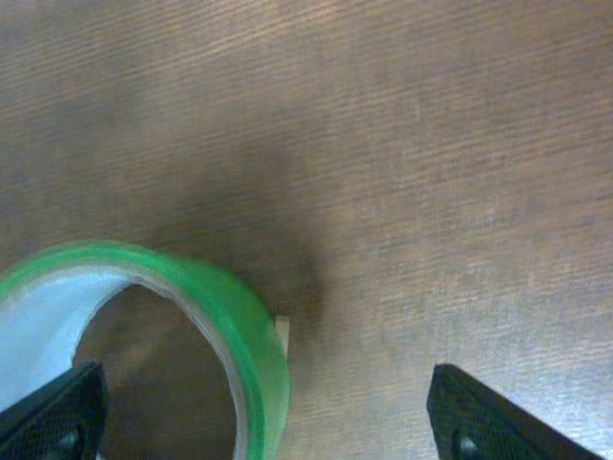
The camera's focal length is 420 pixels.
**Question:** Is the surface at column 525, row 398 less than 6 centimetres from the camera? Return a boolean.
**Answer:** False

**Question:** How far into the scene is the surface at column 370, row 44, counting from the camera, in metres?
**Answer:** Somewhere near 0.159 metres.

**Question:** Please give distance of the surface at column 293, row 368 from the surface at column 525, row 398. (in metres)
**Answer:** Straight line: 0.076 metres.

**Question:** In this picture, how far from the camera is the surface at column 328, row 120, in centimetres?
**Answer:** 15.6 centimetres.

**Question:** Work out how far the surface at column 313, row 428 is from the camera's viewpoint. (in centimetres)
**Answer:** Its depth is about 14.2 centimetres.

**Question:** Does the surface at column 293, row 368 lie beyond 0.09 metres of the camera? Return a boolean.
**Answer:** True

